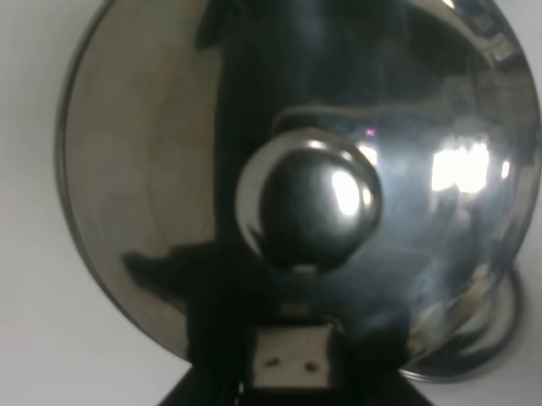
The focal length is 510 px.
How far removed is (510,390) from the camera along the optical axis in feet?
0.853

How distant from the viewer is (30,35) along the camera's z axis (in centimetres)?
31.5

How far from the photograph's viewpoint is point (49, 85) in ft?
1.042

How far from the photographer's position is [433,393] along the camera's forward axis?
0.276m

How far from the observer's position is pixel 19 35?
1.044ft

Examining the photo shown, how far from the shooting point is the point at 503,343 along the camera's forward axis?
0.836 feet

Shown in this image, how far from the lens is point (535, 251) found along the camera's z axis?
0.237 metres

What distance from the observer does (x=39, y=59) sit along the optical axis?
317 mm
